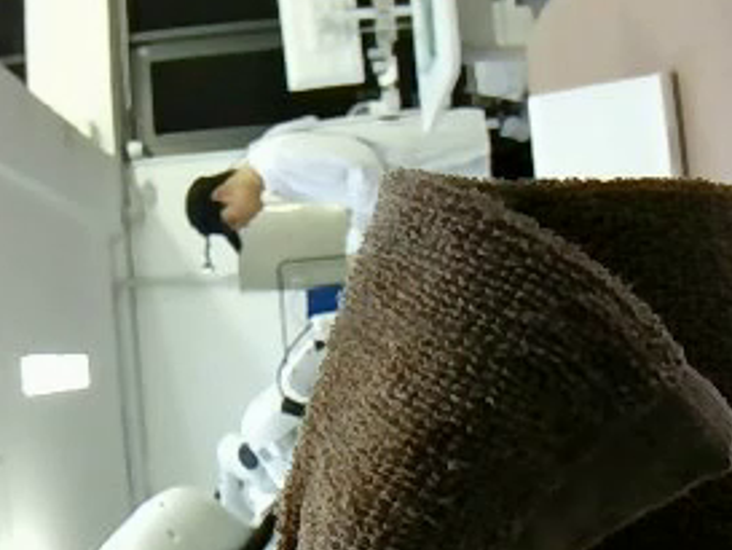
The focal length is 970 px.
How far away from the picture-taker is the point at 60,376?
4717 millimetres

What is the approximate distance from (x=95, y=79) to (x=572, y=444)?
6.340 m

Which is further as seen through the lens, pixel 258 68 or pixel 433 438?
pixel 258 68

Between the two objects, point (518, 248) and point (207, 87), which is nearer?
point (518, 248)

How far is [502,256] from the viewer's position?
0.417 feet

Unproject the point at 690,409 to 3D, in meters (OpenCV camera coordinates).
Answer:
(0.044, 0.017, 0.126)

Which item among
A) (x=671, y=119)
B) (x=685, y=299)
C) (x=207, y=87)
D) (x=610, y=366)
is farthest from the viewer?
(x=207, y=87)

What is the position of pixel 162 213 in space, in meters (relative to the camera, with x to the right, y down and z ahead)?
(-1.296, -0.407, 6.184)

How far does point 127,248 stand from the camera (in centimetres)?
612.2

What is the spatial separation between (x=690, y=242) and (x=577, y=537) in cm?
4.8

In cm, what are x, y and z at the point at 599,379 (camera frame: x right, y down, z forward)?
(3.0, 1.3, 12.2)

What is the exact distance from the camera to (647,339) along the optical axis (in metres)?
0.124

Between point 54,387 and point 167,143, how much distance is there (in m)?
2.264

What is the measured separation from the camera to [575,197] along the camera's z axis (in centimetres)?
14.4

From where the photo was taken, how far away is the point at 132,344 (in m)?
6.042

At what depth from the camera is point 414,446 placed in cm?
12.6

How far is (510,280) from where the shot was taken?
0.412 ft

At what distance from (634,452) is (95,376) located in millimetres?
5455

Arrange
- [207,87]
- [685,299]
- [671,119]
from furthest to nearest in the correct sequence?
[207,87] → [671,119] → [685,299]

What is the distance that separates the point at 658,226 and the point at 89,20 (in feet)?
21.057

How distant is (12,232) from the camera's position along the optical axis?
4.300 meters

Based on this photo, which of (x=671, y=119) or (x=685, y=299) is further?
(x=671, y=119)

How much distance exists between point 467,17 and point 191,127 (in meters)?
4.772
